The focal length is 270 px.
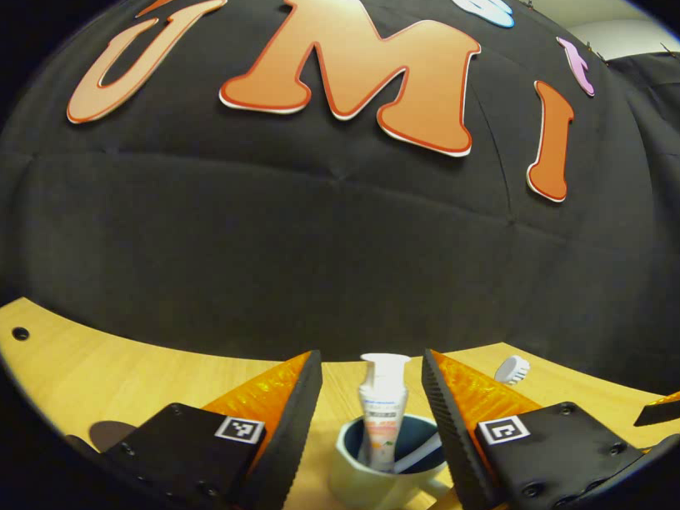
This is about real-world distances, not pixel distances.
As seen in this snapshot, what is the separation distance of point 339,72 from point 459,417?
44.2 centimetres

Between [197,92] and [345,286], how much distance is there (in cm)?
39.2

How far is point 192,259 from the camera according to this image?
32.2 cm

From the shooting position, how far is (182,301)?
1.073ft

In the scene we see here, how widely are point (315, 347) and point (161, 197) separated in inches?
13.16

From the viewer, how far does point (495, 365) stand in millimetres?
413

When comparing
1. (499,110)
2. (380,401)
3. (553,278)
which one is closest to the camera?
(380,401)

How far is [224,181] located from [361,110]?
0.728 ft

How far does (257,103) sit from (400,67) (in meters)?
0.236

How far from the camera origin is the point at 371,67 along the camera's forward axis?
313 millimetres

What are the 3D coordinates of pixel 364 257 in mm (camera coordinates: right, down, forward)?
(35, 3, 379)

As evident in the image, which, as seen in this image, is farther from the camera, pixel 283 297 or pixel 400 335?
pixel 400 335

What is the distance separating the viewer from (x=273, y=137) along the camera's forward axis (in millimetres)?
317

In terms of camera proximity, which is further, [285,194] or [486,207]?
[486,207]

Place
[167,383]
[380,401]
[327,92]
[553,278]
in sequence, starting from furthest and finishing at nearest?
1. [553,278]
2. [327,92]
3. [167,383]
4. [380,401]

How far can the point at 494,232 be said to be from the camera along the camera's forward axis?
1.391 feet

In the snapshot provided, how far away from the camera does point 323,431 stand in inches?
9.40

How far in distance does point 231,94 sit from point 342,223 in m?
0.267

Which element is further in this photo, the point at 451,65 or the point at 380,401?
the point at 451,65

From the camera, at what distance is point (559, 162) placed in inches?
16.94

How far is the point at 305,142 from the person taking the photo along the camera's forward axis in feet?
1.077

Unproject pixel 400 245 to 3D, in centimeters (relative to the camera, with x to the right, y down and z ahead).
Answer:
(9.0, -1.6, 39.1)

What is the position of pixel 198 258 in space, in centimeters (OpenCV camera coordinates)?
(-19.1, 0.6, 32.4)
